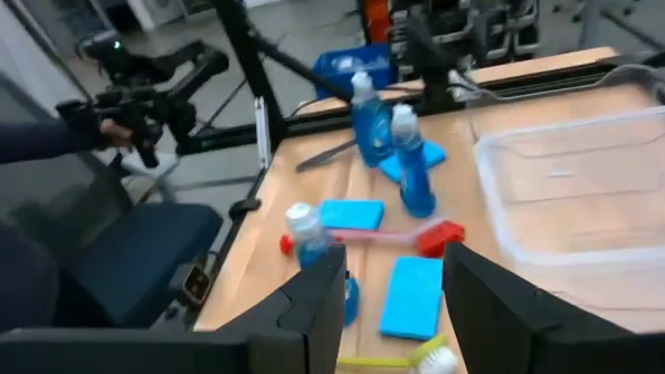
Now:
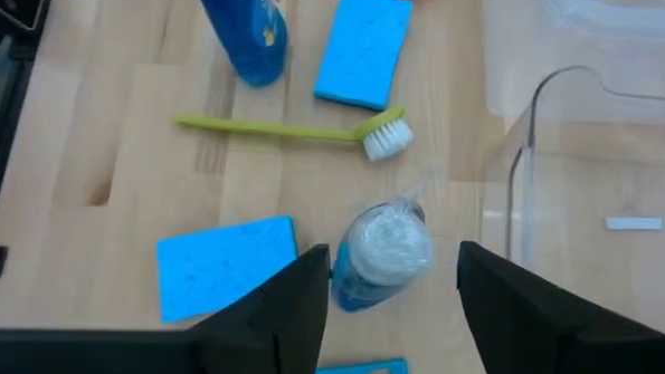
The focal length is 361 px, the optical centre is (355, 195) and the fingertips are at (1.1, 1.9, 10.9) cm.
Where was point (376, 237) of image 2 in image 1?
out of view
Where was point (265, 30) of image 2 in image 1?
[343, 290]
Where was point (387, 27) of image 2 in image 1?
[428, 278]
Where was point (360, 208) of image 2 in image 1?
out of view
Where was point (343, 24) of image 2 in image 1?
[398, 279]
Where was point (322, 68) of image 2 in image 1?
[384, 311]
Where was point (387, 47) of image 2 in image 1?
[429, 291]
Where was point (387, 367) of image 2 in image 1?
out of view
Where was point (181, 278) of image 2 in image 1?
out of view
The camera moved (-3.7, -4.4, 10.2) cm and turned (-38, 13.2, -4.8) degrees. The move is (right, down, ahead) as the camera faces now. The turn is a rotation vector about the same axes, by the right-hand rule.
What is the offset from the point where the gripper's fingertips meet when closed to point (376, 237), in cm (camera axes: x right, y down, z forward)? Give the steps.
Match in image 1: out of view, so can't triangulate
Depth ≈ 13.0 cm
Right of the camera = (x − centre x) × depth / focal length = (376 − 355) × 13.0 / 361 = 0.8 cm
Down from the camera = (y − centre y) × depth / focal length = (237 − 195) × 13.0 / 361 = 1.5 cm
From the fingertips = (right, down, depth) − fingertips = (0.8, 1.5, 13.0) − (1.1, 1.9, 10.9) = (-0.3, -0.4, 2.1) cm
Would closing now pinch that exact spot? no
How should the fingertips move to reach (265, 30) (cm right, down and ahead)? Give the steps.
Match in image 1: (343, 290)
Lens distortion: small, but the point shifts too little to triangulate reliably
Depth ≈ 25.9 cm
Right of the camera = (x − centre x) × depth / focal length = (265 − 355) × 25.9 / 361 = -6.5 cm
Down from the camera = (y − centre y) × depth / focal length = (30 − 195) × 25.9 / 361 = -11.8 cm
From the fingertips = (right, down, depth) − fingertips = (-6.5, -11.8, 25.9) − (1.1, 1.9, 10.9) = (-7.6, -13.7, 15.0) cm
Would closing now pinch that exact spot? no
